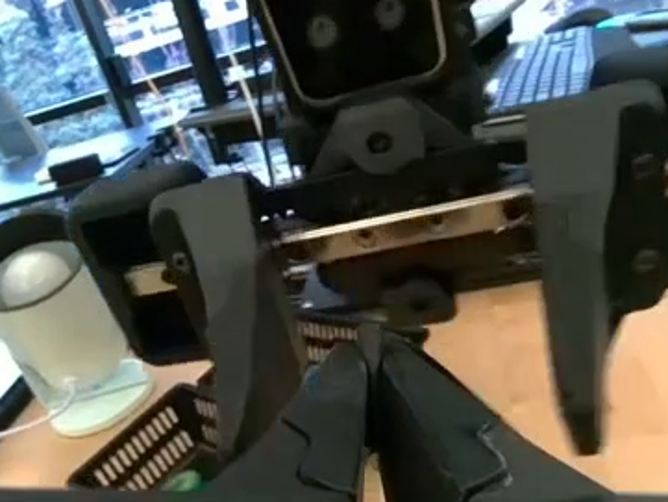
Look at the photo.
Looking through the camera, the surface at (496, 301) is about 559mm away.
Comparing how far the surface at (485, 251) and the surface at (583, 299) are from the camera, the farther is the surface at (485, 251).
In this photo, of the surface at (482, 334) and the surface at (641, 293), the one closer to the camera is the surface at (641, 293).
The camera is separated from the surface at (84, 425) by 535mm.
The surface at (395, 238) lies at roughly 166mm from the camera.
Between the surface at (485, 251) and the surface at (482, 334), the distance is 363mm.
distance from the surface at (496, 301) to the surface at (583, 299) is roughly 467mm
